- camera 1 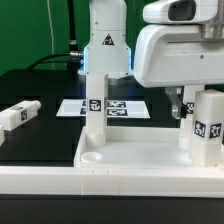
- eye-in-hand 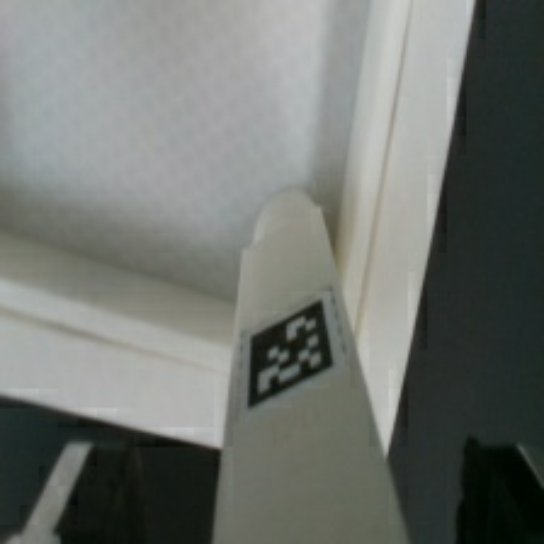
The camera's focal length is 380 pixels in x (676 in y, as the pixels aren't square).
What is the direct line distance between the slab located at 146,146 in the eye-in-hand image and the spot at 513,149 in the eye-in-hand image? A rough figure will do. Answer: 157 millimetres or so.
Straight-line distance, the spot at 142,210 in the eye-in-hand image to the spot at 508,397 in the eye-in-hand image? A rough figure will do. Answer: They're about 183 millimetres apart.
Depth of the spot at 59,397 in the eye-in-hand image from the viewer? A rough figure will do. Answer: Roughly 154 millimetres.
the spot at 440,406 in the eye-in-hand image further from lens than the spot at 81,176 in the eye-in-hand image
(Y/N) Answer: Y
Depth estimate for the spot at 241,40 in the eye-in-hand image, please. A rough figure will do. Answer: Around 154 millimetres.
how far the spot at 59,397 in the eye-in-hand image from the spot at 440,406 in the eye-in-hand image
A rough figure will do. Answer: Roughly 173 millimetres.
